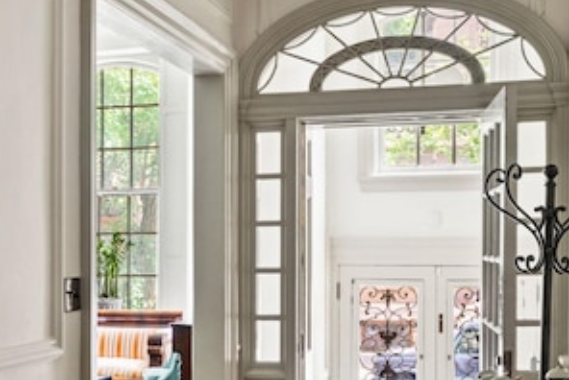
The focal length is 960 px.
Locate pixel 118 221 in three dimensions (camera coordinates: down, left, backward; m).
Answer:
(0.29, 1.51, -8.69)

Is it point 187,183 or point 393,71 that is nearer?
point 393,71

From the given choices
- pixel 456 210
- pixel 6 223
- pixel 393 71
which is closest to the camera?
pixel 6 223

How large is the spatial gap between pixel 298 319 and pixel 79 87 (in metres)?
2.14

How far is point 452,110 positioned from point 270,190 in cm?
97

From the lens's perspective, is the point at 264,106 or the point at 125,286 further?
the point at 125,286

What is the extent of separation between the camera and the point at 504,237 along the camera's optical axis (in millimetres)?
4430

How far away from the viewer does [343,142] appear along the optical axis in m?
8.41

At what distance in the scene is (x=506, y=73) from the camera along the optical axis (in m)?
4.90

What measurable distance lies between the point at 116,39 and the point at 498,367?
5236mm

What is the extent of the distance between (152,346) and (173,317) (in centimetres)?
39

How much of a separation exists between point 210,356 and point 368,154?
12.9 feet

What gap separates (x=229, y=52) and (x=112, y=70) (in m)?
4.20

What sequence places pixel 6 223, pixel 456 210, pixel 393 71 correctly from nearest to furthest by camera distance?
pixel 6 223 → pixel 393 71 → pixel 456 210

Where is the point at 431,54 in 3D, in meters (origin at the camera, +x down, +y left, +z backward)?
(-0.65, -0.70, -4.83)

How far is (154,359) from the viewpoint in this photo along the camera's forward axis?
7.97m

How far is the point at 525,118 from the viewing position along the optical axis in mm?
4657

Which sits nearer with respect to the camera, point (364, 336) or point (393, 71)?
point (393, 71)

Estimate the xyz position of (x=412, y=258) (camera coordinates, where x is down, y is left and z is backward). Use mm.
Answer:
(582, -1068, -8295)

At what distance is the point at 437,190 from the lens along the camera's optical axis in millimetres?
8272

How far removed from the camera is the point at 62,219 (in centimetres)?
294

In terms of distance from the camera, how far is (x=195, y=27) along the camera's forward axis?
13.9 ft

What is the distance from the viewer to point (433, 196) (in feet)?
27.2
